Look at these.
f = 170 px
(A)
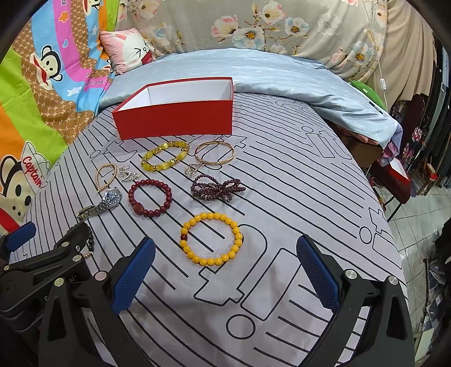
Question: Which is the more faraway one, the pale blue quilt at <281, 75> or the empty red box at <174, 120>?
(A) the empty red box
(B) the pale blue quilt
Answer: B

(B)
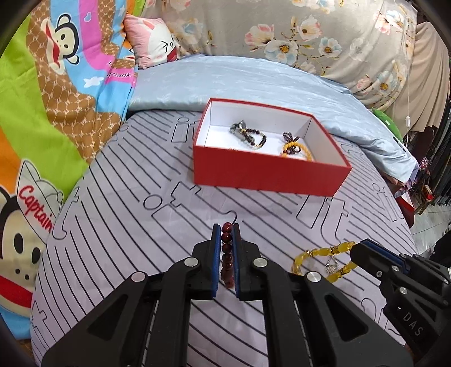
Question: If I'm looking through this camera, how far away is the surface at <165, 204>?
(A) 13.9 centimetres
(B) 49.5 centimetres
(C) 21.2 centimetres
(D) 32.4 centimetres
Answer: C

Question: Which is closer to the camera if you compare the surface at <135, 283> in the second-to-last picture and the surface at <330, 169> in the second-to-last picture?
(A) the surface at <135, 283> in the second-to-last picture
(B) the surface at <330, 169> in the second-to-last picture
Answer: A

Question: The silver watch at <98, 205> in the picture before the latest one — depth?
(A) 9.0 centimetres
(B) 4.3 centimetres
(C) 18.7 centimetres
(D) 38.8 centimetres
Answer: C

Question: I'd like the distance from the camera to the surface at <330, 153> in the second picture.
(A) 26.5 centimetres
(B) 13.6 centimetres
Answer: A

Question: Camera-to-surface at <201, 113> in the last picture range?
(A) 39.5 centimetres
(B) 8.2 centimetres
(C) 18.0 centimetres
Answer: A

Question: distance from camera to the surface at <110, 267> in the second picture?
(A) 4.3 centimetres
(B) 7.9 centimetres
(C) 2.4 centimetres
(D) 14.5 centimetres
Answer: D

